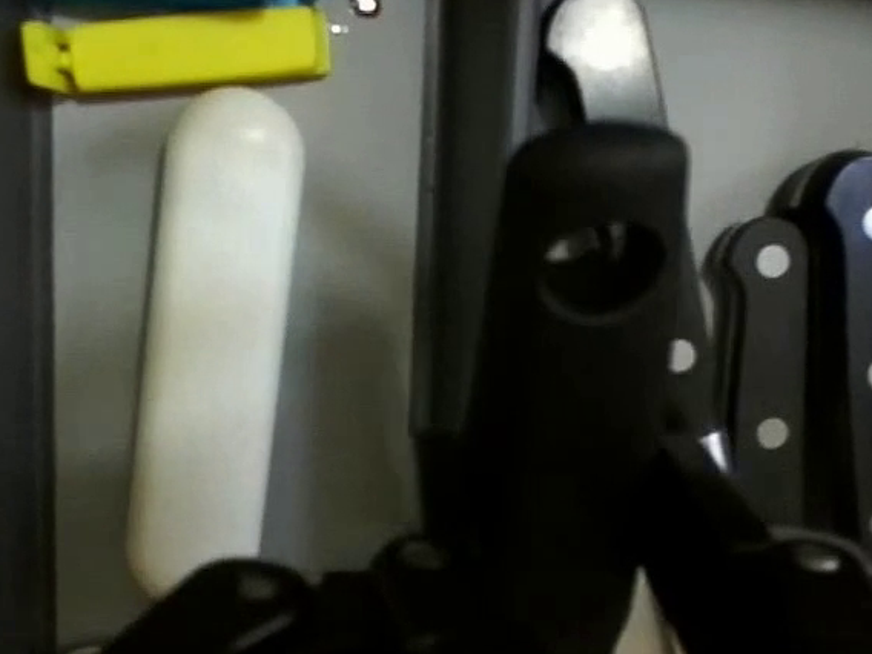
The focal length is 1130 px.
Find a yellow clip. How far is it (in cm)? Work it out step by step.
Position in the image: (229, 46)
Endpoints: (26, 59), (329, 42)
Size in pixels = √((329 − 26)² + (59 − 42)²) = 303 px
Physical size ≈ 6.3 cm
Distance from the camera = focal length × physical size / size in pixels = 1130 × 6.3 / 303 = 23.5 cm
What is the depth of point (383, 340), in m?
0.26
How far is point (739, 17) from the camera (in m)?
0.25
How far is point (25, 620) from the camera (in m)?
0.26
